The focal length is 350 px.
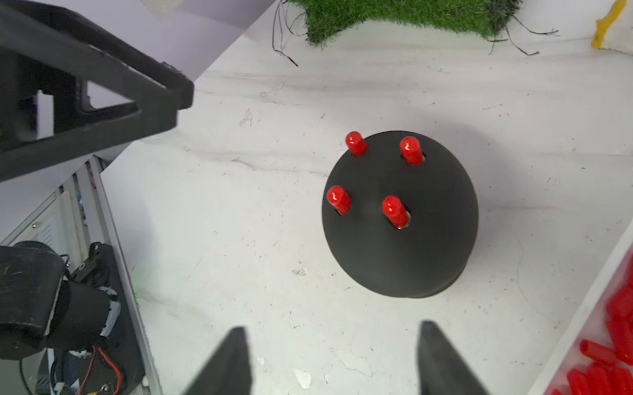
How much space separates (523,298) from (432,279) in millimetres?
92

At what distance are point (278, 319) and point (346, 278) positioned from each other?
77 mm

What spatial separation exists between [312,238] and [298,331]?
8.2 centimetres

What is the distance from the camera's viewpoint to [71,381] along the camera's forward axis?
43.1cm

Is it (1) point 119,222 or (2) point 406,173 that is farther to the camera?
(1) point 119,222

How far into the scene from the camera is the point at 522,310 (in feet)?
0.88

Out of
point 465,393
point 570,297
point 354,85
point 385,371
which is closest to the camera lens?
point 465,393

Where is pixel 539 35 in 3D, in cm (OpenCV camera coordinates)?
(24.0, -16.2, 34.5)

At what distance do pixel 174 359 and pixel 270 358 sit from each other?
26.7 centimetres

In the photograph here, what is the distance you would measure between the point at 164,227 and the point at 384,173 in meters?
0.36

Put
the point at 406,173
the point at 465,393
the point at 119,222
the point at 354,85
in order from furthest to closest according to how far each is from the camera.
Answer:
the point at 119,222
the point at 354,85
the point at 406,173
the point at 465,393

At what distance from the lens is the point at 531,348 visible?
0.26 metres

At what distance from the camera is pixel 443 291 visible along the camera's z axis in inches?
11.70

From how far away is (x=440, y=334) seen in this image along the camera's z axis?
0.272 feet

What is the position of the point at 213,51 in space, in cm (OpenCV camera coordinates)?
(-19.8, -26.3, 64.2)

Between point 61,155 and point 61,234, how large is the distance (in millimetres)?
534

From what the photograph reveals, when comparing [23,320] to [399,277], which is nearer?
[399,277]

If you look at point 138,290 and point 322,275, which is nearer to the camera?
point 322,275

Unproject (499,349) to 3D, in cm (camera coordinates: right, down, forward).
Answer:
(4.4, 3.3, 8.7)

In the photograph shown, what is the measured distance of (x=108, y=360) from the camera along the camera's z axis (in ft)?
1.34

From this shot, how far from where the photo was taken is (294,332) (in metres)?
0.34

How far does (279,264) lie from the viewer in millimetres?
377

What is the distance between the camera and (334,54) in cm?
47.3
